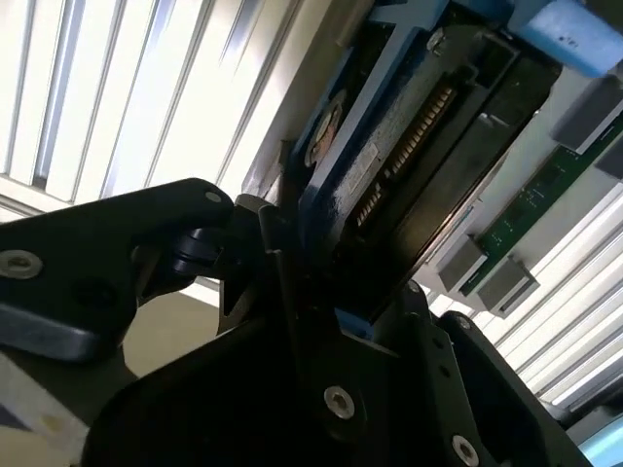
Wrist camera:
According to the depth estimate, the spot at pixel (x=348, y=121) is 13.2 centimetres from the camera.
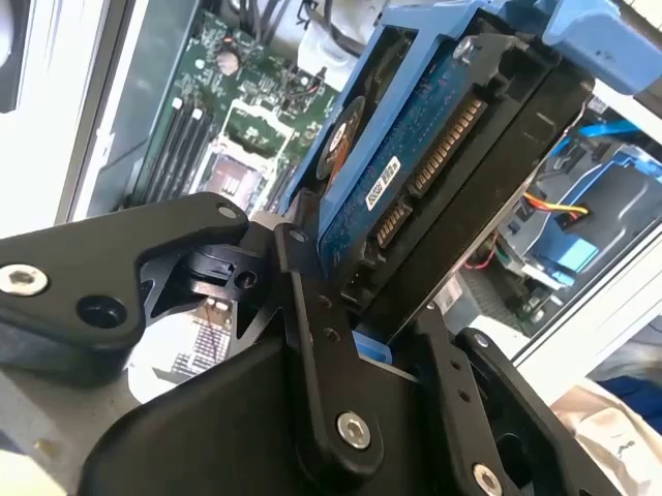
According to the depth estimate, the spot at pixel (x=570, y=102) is 8.2 centimetres from the camera.
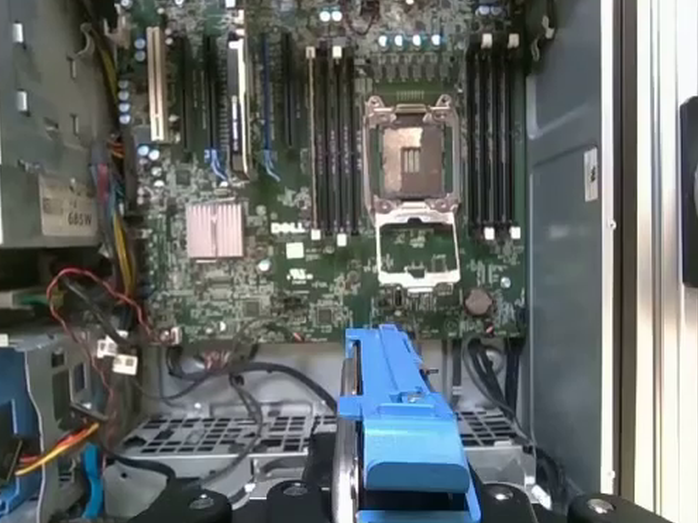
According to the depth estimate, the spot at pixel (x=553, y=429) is 40.5 centimetres from the camera.
